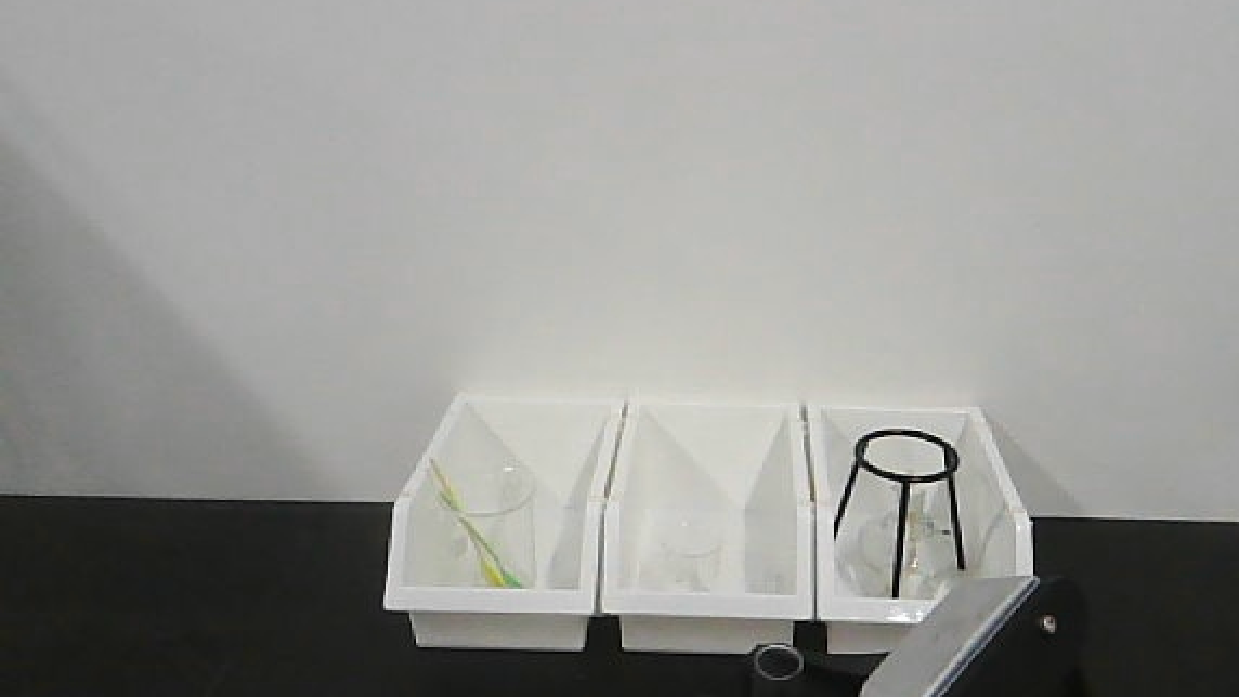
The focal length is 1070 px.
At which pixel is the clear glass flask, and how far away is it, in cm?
(928, 542), 86.1 cm
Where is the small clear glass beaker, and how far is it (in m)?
(692, 548), 0.927 m
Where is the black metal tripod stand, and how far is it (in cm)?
(932, 472), 94.7 cm
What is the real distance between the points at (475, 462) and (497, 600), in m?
0.220
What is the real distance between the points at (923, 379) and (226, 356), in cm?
62.8
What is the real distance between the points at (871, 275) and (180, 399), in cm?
64.0
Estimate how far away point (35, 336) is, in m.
0.955
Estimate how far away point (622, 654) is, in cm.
81.2
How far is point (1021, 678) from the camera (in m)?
0.298
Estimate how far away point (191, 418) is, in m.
0.994
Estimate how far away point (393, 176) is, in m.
0.888
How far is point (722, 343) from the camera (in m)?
0.938
